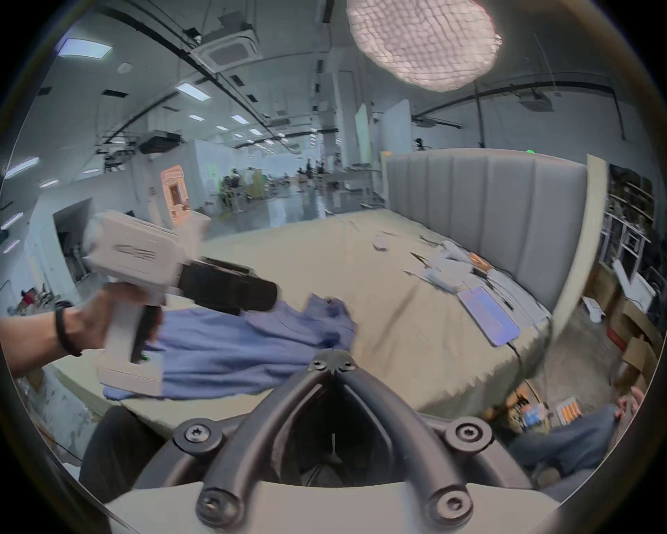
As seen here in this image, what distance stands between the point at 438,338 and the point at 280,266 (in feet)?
1.75

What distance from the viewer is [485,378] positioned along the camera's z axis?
225 mm

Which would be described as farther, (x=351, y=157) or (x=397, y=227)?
(x=351, y=157)

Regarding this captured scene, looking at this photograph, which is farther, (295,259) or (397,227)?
(397,227)

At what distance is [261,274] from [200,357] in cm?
34.3

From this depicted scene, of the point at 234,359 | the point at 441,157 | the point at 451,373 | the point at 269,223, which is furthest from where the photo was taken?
the point at 269,223

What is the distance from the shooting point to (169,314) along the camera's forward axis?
0.45 m

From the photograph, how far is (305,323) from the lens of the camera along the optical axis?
387mm

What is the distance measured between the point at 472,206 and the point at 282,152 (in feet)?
26.23

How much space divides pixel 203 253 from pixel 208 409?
0.89 metres

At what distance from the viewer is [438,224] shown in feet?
2.44

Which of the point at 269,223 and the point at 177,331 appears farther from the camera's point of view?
the point at 269,223

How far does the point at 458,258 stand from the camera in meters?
0.54

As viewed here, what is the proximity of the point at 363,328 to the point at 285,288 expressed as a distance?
0.26m

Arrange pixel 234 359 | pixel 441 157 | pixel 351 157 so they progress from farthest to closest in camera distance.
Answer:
1. pixel 351 157
2. pixel 441 157
3. pixel 234 359

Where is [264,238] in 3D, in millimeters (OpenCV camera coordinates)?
(-358, -148, 979)

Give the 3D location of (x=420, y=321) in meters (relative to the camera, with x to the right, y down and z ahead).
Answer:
(0.177, 0.110, 0.369)

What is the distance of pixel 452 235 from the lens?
2.201 feet

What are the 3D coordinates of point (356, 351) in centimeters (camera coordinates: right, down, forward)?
(4.1, 14.9, 32.6)

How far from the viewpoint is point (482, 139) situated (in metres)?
0.85

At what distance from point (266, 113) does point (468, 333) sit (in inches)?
357.16

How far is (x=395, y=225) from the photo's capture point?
2.986 ft

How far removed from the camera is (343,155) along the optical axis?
19.129ft
